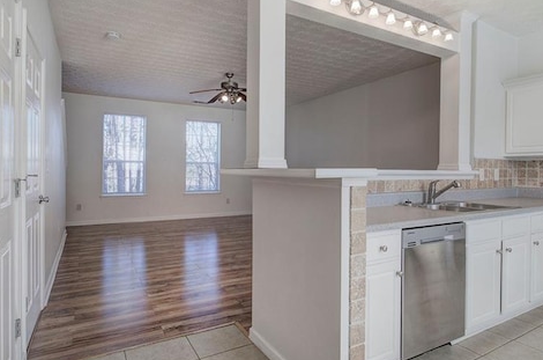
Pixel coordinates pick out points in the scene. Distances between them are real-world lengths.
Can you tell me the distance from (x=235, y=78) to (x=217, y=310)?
3566 millimetres

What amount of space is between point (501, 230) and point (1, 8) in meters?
3.20

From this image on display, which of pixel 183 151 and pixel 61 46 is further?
pixel 183 151

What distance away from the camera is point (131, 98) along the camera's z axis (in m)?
6.26

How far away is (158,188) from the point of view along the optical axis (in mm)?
6664

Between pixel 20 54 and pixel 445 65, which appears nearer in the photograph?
pixel 20 54

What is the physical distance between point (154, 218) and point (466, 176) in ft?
18.7

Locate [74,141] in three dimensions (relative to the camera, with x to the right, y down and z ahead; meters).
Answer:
(-3.81, -0.74, 5.80)

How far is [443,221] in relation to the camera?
198cm

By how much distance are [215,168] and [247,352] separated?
5.72m

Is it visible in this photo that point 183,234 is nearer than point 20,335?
No

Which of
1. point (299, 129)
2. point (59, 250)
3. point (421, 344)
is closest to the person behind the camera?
point (421, 344)

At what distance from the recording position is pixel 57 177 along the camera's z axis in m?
3.50

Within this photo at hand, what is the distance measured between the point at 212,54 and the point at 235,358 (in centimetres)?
331

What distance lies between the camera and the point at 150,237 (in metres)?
5.04

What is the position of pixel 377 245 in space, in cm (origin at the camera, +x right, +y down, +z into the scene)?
(55, 34, 169)

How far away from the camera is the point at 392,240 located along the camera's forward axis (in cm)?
175

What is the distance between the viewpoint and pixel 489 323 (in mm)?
2356

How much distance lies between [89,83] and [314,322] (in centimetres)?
539

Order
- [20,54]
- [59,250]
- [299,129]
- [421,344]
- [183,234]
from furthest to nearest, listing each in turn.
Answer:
[299,129] > [183,234] > [59,250] > [421,344] > [20,54]

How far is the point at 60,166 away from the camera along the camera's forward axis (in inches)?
154

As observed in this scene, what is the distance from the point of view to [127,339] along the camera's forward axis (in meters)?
2.10

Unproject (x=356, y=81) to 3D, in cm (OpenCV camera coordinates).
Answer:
(137, -162, 519)
